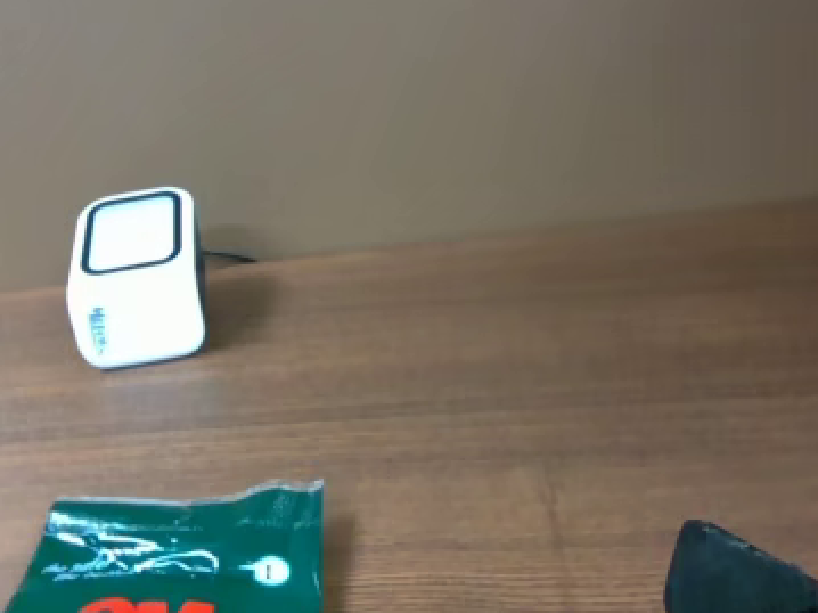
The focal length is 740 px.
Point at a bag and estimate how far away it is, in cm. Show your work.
Pixel: (169, 595)
Opposite edges: (19, 589), (320, 589)
Apparent size = 320 − 19 = 301 px
Physical size ≈ 13.2 cm
Distance from the camera = focal length × physical size ÷ apparent size = 740 × 13.2 ÷ 301 = 32.5 cm
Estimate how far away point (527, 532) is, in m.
0.331
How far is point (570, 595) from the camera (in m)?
0.296
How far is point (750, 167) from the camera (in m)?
0.583
